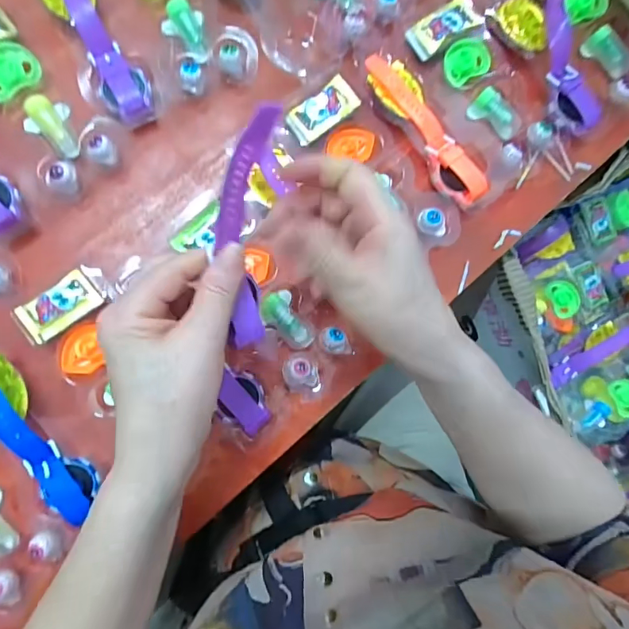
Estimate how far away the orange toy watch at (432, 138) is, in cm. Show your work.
Edge pixels: (365, 60), (481, 198)
Actual size ≈ 15.3 cm
Size in pixels = √((481 − 365)² + (198 − 60)²) = 180 px
Focal length ≈ 440 px
Depth = focal length × actual size / size in pixels = 440 × 15.3 / 180 = 37.4 cm
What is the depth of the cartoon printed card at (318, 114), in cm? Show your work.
Edge pixels: (292, 134), (351, 88)
Actual size ≈ 6.2 cm
Size in pixels = √((351 − 292)² + (134 − 88)²) = 75 px
Depth = focal length × actual size / size in pixels = 440 × 6.2 / 75 = 36.4 cm
